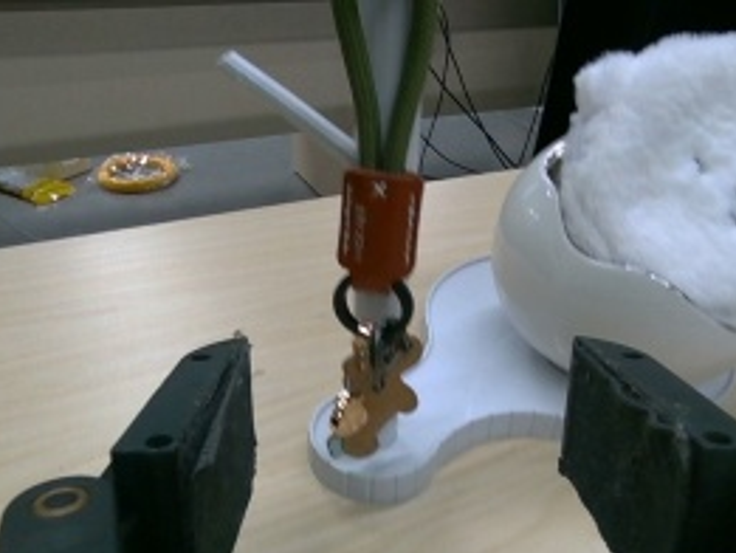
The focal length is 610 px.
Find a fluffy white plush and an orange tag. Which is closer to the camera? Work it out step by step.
Fluffy white plush: pixel (731, 184), depth ≈ 25.5 cm
Orange tag: pixel (382, 196), depth ≈ 18.3 cm
Depths: 18.3 < 25.5
Closer to the camera: orange tag
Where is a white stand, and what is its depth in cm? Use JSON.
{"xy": [489, 387], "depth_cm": 29.8}
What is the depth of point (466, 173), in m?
2.030
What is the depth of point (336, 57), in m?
1.598
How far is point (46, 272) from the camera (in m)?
0.407
